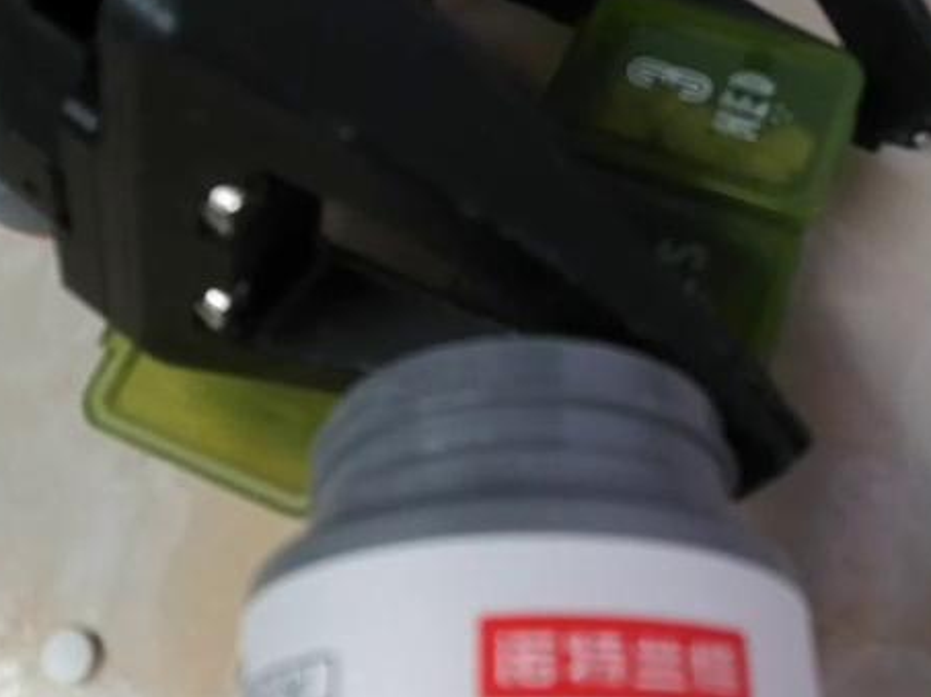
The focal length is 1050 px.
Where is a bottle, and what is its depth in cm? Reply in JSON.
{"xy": [527, 650], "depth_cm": 6.7}
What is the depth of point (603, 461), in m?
0.082
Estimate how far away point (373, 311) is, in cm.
12.5
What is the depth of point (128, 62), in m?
0.079
